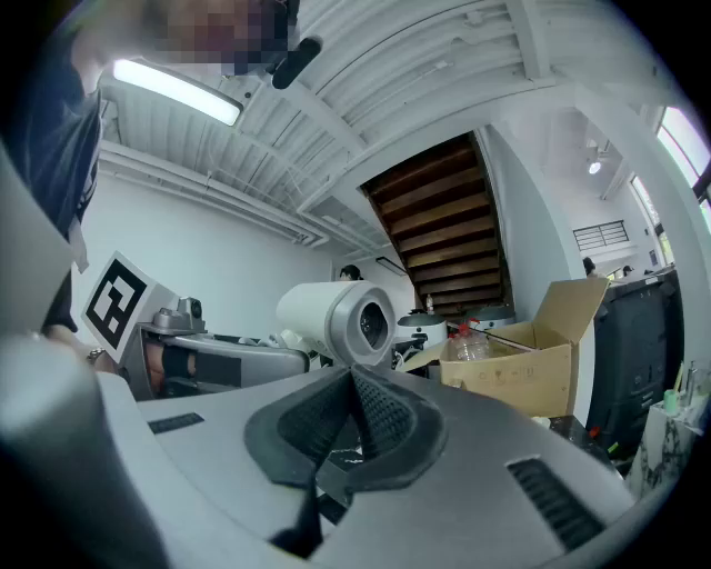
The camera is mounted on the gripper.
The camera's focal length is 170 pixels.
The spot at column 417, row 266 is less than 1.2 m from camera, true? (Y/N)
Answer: N
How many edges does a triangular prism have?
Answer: Nine
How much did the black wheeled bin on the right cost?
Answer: Can't tell from the photo
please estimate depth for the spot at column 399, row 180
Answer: The depth is 1.55 m.
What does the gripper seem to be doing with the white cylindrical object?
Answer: Reaching for it or holding it
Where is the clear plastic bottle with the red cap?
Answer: It is in the open cardboard box.
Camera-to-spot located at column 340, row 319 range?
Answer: Somewhere near 0.11 m.
